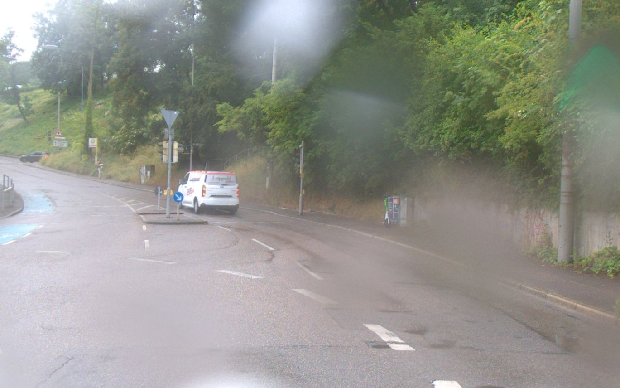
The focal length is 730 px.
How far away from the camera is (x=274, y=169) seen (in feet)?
150

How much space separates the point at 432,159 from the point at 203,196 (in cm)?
1275

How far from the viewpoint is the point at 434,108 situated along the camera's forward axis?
21.3 meters

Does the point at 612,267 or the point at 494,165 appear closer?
the point at 612,267

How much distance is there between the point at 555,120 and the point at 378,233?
343 inches

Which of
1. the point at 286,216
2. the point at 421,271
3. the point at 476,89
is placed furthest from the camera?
the point at 286,216

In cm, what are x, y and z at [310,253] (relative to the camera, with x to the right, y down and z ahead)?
(0, 142, 1828)

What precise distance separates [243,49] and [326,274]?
4284 cm

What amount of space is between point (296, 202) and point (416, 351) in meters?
31.4

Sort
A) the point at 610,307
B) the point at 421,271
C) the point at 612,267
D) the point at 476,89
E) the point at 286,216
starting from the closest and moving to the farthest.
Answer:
the point at 610,307, the point at 612,267, the point at 421,271, the point at 476,89, the point at 286,216

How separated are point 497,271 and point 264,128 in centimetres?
2812

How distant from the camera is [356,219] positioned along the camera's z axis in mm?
31676

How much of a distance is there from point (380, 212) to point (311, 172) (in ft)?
23.8

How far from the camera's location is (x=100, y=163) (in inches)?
2529

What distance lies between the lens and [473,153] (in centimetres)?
2184

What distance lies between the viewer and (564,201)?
16.2 metres

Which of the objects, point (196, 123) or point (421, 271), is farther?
point (196, 123)

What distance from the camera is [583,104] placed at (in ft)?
46.7

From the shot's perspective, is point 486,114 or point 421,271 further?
point 486,114

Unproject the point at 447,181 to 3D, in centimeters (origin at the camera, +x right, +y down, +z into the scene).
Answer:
(449, -38, 2400)

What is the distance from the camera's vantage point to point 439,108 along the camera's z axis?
21452mm

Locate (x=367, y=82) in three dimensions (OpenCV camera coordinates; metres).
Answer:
(2.11, -3.89, 26.92)

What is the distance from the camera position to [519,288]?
12793 millimetres
